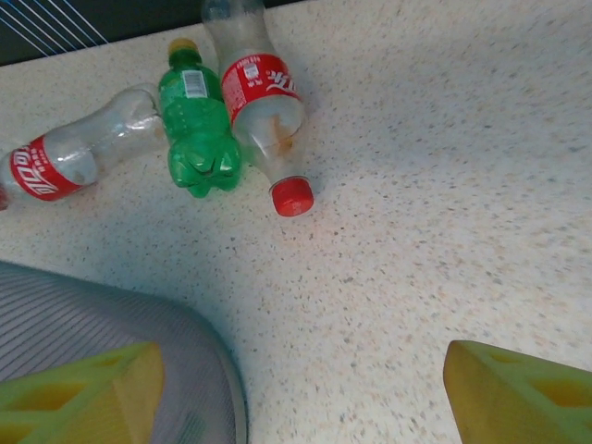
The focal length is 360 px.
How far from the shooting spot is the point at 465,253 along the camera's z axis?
253mm

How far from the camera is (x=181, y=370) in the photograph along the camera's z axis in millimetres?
218

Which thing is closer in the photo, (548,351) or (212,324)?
(548,351)

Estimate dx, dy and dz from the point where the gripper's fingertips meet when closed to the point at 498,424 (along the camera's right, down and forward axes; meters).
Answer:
(0.038, 0.004, -0.023)

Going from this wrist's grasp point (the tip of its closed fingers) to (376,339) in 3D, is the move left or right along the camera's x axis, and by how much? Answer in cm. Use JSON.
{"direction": "right", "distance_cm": 5.5}

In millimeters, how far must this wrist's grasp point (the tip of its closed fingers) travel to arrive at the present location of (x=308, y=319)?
188

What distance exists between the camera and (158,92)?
13.18 inches

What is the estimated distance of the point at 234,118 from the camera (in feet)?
0.95

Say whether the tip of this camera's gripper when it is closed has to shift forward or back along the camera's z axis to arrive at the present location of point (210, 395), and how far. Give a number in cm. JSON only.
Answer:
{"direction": "forward", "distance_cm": 13.8}

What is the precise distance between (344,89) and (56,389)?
31.0cm

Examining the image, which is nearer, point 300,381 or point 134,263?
point 300,381

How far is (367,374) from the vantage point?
0.25m

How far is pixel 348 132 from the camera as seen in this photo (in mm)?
310

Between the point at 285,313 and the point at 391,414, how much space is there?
0.337 ft

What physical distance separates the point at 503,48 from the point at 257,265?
0.26 metres

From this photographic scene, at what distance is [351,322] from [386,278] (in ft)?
0.14

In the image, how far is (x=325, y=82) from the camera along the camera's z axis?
0.33m

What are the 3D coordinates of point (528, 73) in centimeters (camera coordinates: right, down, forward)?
(17.7, -11.6, 27.3)

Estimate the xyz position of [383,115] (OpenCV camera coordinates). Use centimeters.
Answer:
(7.2, -9.3, 30.4)

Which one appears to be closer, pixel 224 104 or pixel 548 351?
pixel 548 351

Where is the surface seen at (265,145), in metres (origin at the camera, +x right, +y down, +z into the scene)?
(-0.024, -0.061, 0.278)

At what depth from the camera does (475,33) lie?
297 millimetres

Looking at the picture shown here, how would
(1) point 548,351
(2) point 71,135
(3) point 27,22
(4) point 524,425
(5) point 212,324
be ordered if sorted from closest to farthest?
(4) point 524,425 → (1) point 548,351 → (5) point 212,324 → (2) point 71,135 → (3) point 27,22

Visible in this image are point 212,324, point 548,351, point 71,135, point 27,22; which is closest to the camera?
point 548,351

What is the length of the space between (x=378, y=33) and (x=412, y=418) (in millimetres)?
316

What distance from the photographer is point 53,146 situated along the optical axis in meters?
0.34

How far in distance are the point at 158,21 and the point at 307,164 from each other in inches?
10.84
